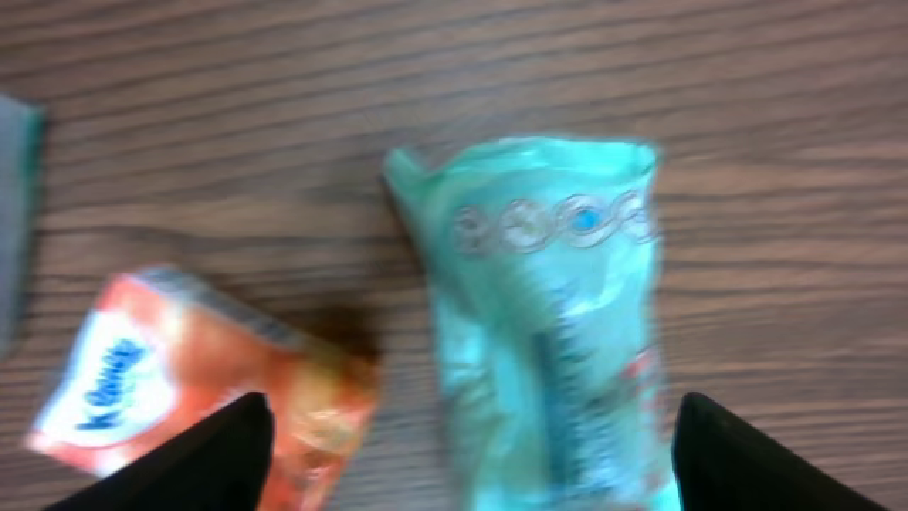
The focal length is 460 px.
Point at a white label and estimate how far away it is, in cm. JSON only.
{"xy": [115, 398], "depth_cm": 11.6}
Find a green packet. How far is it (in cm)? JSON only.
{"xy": [528, 217], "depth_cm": 11.1}
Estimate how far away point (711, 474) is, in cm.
6.9
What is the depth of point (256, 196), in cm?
14.1
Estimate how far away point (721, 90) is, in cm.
15.0
